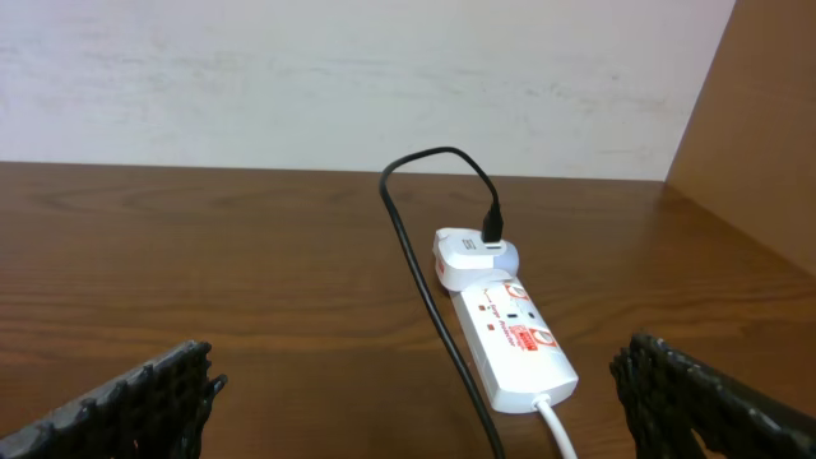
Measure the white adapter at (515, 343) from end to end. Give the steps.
Real size ≈ 15.6 cm
Endpoints: (467, 229), (542, 408)
Size in pixels = sqrt((542 - 467)^2 + (408 - 229)^2) = 194 px
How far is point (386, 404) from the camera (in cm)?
27.8
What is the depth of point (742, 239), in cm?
54.4
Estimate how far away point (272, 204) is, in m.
0.51
